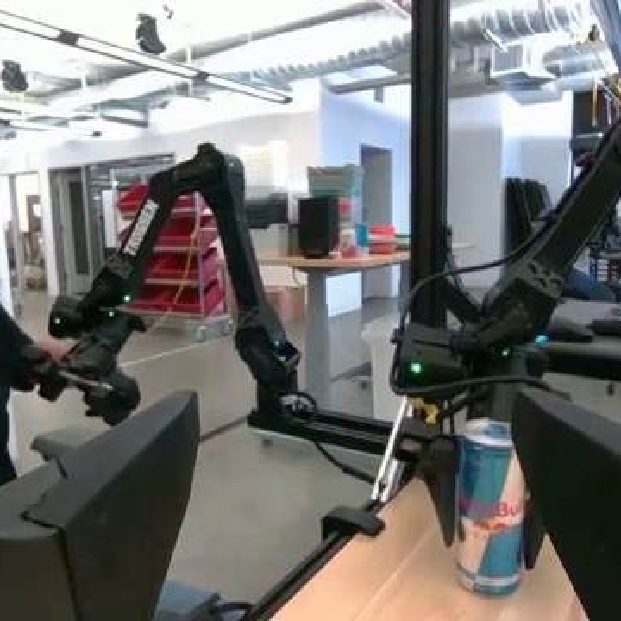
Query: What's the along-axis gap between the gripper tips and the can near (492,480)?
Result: About 27.3 cm along the axis.
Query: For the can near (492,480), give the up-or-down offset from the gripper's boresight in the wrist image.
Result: 22.4 cm down in the tool frame.
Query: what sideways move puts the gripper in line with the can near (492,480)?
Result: Close to 13.5 cm to the right.
